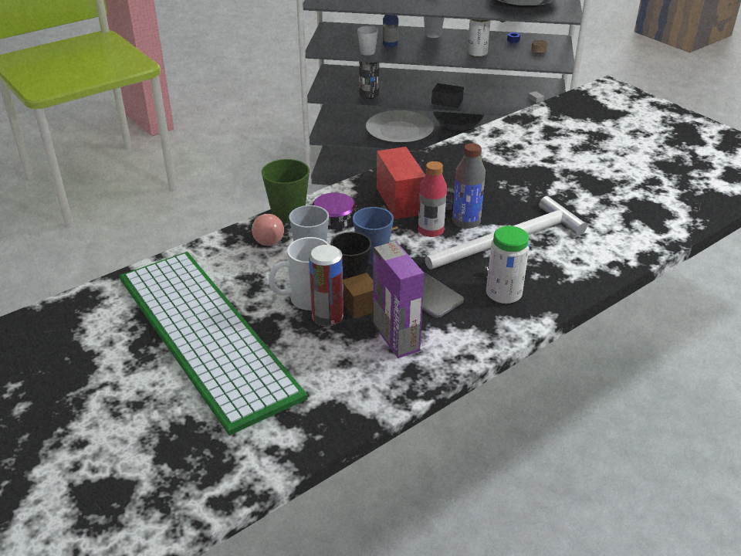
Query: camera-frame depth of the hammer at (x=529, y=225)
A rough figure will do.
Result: 158 centimeters.
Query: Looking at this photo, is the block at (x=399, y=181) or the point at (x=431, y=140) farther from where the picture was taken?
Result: The point at (x=431, y=140).
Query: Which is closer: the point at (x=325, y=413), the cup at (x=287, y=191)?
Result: The point at (x=325, y=413).
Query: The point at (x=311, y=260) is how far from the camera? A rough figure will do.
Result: 131 centimeters.
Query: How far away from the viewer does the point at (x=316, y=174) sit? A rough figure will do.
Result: 304 centimeters.
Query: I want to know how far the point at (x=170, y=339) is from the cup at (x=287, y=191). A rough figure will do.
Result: 38 centimeters.
